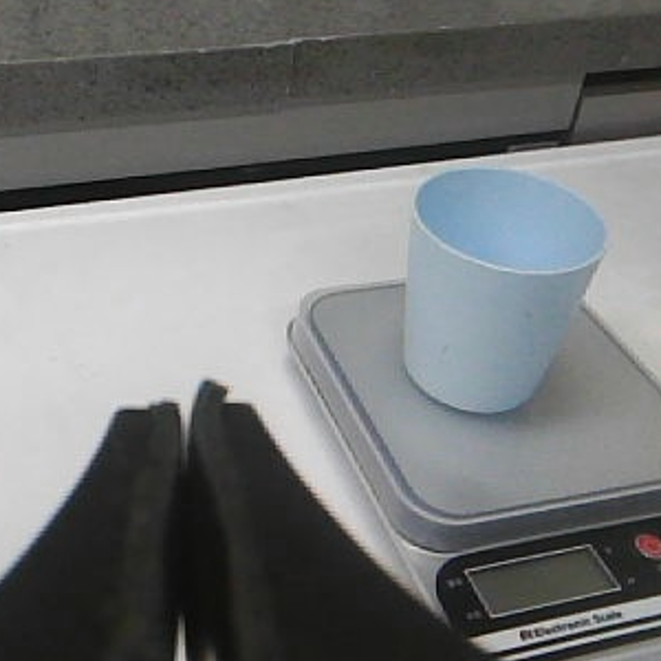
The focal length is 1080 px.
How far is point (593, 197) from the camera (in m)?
0.671
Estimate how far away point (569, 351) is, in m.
0.490
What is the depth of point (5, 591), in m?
0.080
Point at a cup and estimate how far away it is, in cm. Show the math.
Pixel: (505, 243)
Endpoints: (482, 413), (517, 171)
Size in the image = √((517 − 482)² + (413 − 171)²) = 245 px
Actual size ≈ 10.1 cm
Distance = focal length × actual size / size in the image = 1080 × 10.1 / 245 = 44.5 cm
